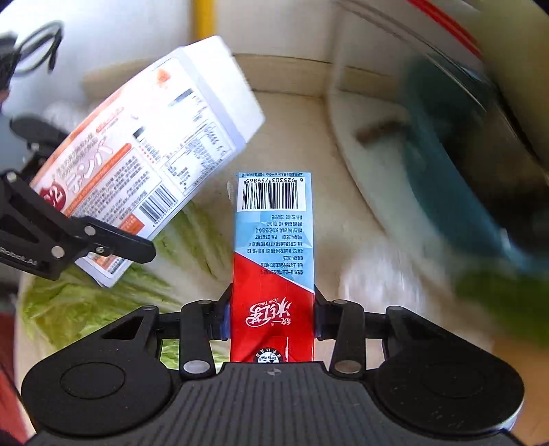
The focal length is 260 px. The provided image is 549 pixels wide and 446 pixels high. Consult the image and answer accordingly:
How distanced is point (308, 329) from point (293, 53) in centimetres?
25.1

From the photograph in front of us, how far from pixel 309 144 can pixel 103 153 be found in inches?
7.00

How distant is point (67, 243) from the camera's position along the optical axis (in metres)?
0.111

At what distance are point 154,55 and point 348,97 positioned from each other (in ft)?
0.728

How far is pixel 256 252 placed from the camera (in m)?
0.104

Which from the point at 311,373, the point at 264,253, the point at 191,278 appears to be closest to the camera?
the point at 311,373

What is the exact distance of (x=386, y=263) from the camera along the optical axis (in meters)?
0.198

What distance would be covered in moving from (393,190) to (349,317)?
0.547 feet

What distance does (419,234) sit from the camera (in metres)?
0.201

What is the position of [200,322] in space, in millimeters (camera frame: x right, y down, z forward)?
(-25, 29, 78)

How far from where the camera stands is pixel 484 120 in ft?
0.433

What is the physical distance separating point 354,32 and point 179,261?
258 mm

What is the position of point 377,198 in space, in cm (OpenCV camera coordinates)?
(8.9, -3.2, 21.5)

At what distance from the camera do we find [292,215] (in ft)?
0.355

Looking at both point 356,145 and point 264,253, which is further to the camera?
point 356,145

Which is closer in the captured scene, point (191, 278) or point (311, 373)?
point (311, 373)

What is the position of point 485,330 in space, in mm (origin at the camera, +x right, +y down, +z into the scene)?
(168, 78, 146)

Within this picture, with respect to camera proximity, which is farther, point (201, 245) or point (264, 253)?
point (201, 245)

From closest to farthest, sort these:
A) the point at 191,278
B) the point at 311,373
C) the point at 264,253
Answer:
the point at 311,373 < the point at 264,253 < the point at 191,278

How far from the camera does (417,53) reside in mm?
178

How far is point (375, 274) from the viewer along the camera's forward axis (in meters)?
0.195

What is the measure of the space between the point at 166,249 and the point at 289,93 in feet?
0.682

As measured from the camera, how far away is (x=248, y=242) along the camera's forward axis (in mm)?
104
